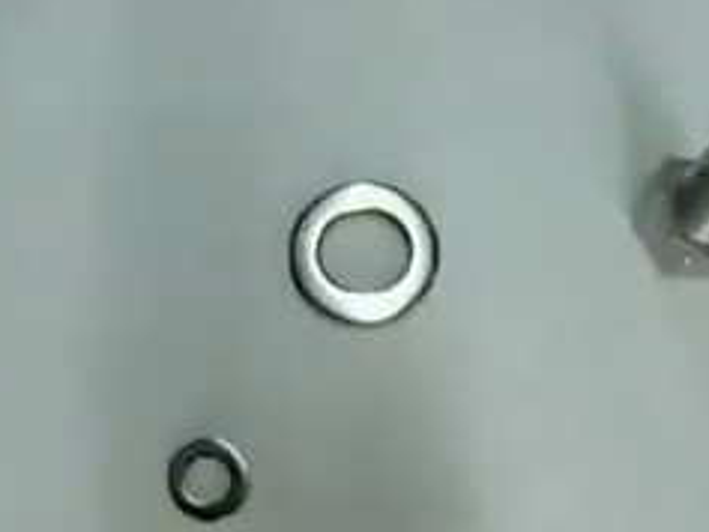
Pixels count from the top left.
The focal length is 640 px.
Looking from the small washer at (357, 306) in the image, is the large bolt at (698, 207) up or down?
Up.
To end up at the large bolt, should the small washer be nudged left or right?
Right.
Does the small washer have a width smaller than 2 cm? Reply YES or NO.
NO.
